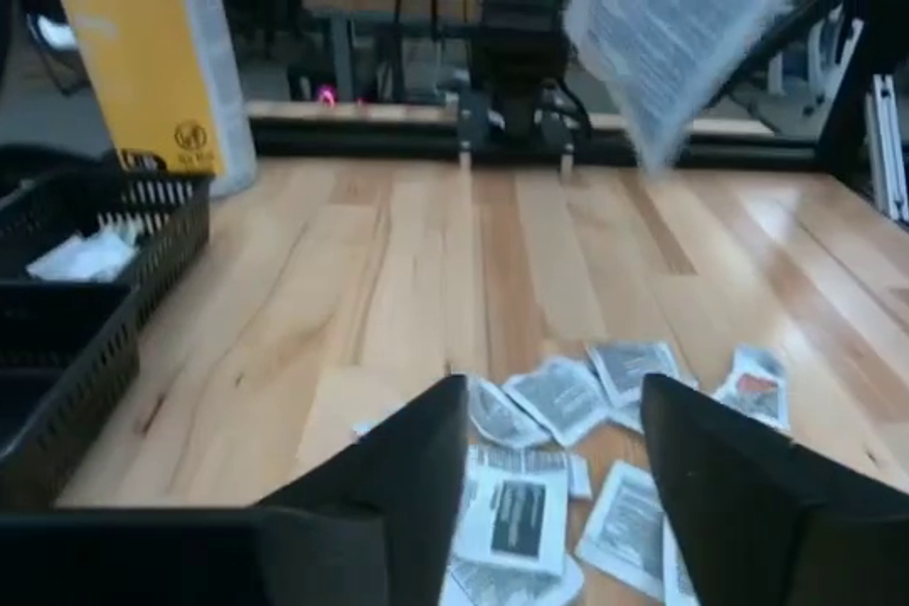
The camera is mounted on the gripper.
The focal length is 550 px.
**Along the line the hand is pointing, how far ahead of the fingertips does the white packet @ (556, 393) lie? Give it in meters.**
Still 0.173 meters.

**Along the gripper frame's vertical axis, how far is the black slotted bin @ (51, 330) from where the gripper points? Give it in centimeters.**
It's 5.3 centimeters down in the gripper's frame.

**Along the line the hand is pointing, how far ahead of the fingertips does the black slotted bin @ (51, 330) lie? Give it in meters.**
Still 0.167 meters.

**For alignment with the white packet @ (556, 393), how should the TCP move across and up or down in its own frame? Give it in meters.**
The gripper should go 0.016 meters right and 0.093 meters down.

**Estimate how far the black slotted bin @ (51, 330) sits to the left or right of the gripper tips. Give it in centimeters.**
Should be 25.3 centimeters left.

